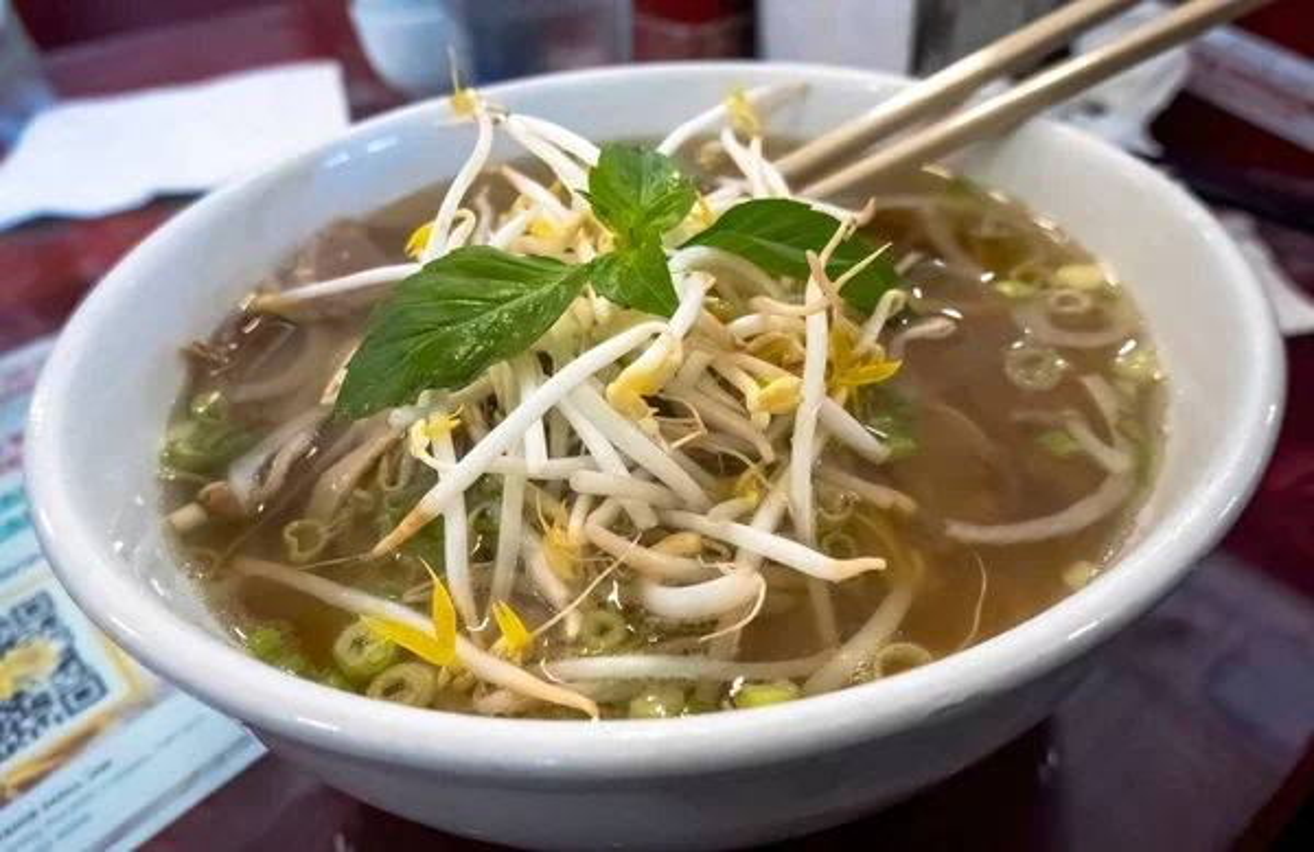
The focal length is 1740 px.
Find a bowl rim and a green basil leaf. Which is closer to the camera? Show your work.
Bowl rim: pixel (638, 737), depth ≈ 23.5 cm
Green basil leaf: pixel (454, 325), depth ≈ 29.5 cm
Depths: 23.5 < 29.5
Closer to the camera: bowl rim
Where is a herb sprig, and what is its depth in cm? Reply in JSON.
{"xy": [539, 288], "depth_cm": 30.1}
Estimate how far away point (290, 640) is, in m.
0.294
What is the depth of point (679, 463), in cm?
29.8
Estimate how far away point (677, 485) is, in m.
0.295
